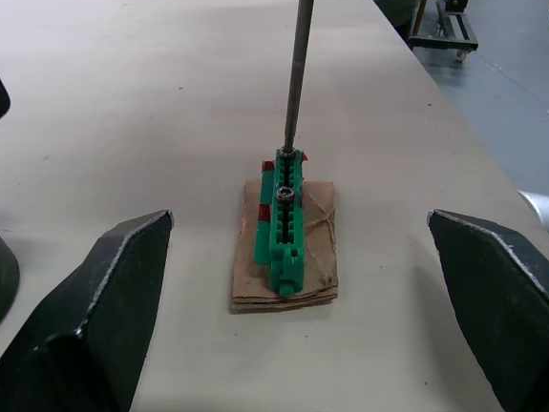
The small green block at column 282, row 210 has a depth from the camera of 10.0 centimetres.
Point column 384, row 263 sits 10.7 centimetres from the camera.
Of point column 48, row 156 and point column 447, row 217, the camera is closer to point column 447, row 217.
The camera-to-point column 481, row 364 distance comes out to 7.5 centimetres.
